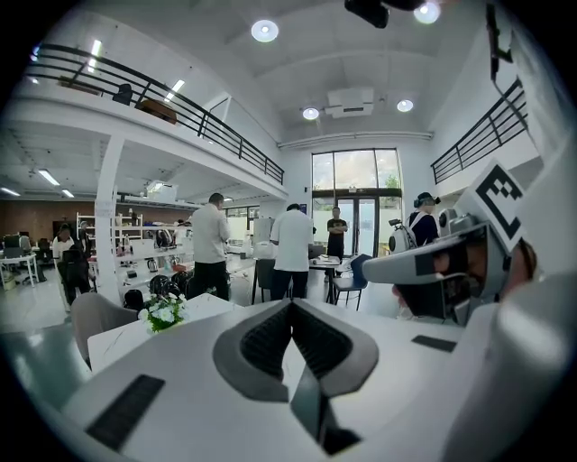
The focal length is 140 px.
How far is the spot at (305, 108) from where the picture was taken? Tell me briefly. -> Roughly 3.73 metres from the viewpoint.
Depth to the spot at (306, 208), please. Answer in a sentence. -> The spot at (306, 208) sits about 5.31 metres away.
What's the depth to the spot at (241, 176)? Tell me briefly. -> Depth: 3.22 metres.
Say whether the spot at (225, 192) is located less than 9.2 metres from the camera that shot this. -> Yes
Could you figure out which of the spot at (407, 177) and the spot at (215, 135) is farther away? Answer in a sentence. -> I'd go with the spot at (407, 177).
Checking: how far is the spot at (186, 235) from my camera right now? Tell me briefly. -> 2.24 metres from the camera.
